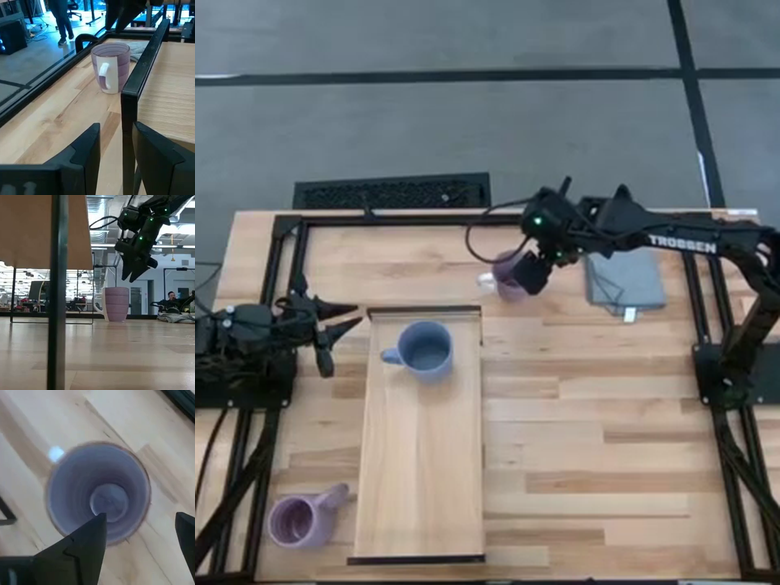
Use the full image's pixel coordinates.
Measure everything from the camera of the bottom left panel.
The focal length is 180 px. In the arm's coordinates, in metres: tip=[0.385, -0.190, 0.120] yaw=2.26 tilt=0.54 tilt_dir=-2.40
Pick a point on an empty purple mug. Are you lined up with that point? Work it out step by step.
Empty purple mug: at (98, 500)
Where the gripper would land: (138, 519)
Error right in the image ≈ -0.049 m
Error up in the image ≈ 0.025 m
Image right, in the arm's axes = (cos(yaw), sin(yaw)) = (cos(2.26), sin(2.26)) = (-0.636, 0.772)
Image up, in the arm's axes = (-sin(yaw), cos(yaw)) = (-0.772, -0.636)
Move = error right × image right + error up × image up = -0.049 × (-0.636, 0.772) + 0.025 × (-0.772, -0.636) = (0.012, -0.054) m
Goal = tip + move = (0.385, -0.190) + (0.012, -0.054) = (0.397, -0.244) m
Distance to move = √(0.012² + (-0.054)²) = 0.055 m
Lined up (within 0.02 m)? 0.055 ≥ 0.02, so no
